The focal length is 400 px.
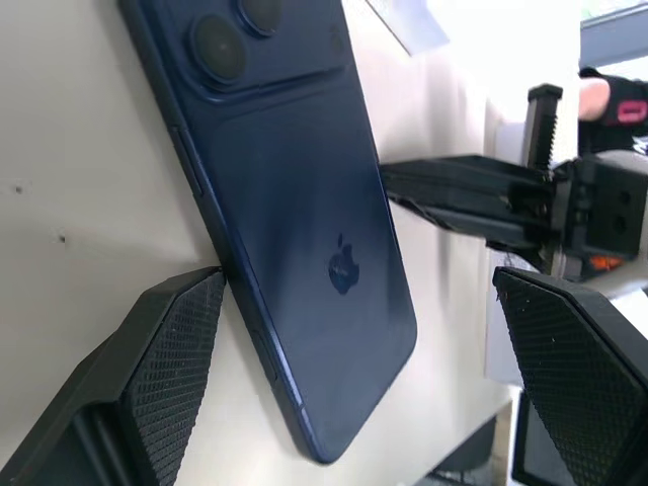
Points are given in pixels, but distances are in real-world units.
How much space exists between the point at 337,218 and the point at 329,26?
0.054 metres

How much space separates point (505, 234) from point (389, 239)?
0.056 meters

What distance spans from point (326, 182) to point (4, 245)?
0.244ft

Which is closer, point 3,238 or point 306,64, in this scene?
point 3,238

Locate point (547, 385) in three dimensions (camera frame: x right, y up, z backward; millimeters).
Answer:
(45, -28, -79)

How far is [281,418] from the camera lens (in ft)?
0.368

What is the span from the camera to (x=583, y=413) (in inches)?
2.67

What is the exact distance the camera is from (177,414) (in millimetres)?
72

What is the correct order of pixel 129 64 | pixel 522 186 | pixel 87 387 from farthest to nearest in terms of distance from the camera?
pixel 522 186 > pixel 129 64 > pixel 87 387

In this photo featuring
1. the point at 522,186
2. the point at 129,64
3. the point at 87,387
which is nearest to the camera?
the point at 87,387

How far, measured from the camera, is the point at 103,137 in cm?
7.8

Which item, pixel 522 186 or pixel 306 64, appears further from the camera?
pixel 522 186

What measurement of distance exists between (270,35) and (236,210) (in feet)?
0.142

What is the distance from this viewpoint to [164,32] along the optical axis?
7.7cm

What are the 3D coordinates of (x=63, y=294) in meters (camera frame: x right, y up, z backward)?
(-0.050, -0.010, -0.076)

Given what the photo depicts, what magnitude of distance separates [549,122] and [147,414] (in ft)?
0.677

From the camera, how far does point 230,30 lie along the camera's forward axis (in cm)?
8.7

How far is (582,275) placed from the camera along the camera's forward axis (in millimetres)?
160

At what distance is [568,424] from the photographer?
73 millimetres

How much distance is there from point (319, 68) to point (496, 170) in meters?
0.083

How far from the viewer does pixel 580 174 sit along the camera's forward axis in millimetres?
158

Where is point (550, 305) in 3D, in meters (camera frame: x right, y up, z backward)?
(0.045, -0.012, -0.079)
